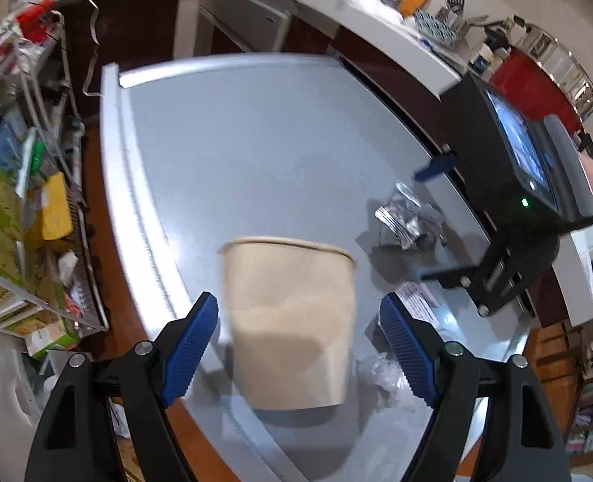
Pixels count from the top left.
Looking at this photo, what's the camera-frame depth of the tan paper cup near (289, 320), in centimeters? 13.5 centimeters
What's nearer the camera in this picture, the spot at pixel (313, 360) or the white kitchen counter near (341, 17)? The spot at pixel (313, 360)
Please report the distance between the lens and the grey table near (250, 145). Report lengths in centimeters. 22.0 centimeters
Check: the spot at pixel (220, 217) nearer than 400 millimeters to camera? Yes
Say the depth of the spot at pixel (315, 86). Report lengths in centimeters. 30.7 centimeters
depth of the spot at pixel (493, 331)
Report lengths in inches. 8.4 inches
